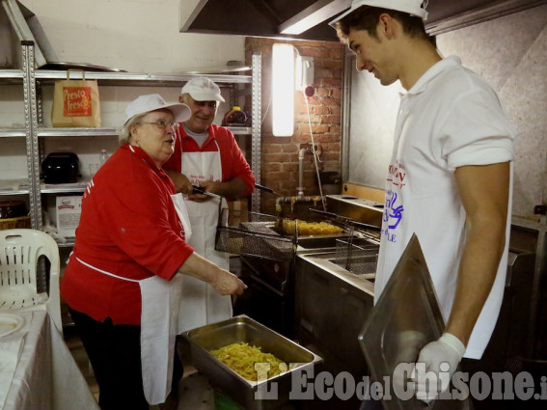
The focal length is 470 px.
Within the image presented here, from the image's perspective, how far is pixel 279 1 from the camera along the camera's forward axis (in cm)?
231

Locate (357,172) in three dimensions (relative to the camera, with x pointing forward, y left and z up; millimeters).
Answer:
(4446, -787, 308)

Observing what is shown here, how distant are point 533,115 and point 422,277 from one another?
174cm

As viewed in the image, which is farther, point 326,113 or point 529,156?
point 326,113

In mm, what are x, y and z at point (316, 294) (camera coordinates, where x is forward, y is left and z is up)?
(2718, -249, -515)

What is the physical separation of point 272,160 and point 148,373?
101 inches

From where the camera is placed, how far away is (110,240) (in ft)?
6.95

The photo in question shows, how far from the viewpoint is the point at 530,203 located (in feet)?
8.27

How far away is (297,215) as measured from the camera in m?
4.12

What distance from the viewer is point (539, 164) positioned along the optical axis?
8.04 feet

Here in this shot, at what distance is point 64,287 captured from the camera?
7.43ft

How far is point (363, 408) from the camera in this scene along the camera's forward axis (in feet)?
5.18

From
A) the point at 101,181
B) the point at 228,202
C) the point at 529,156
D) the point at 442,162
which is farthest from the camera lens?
the point at 228,202

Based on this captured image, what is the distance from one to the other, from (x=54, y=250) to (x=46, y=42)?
202cm

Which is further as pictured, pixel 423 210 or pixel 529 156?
pixel 529 156

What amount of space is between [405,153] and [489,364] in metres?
1.33

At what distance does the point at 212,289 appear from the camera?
320cm

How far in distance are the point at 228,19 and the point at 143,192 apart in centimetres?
99

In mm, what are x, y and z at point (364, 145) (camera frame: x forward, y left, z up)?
(4329, -828, 546)

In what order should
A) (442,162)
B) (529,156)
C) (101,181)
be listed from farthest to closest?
1. (529,156)
2. (101,181)
3. (442,162)

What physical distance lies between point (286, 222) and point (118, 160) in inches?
56.8

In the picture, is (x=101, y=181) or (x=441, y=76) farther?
(x=101, y=181)

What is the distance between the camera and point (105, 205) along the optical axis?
2086 millimetres
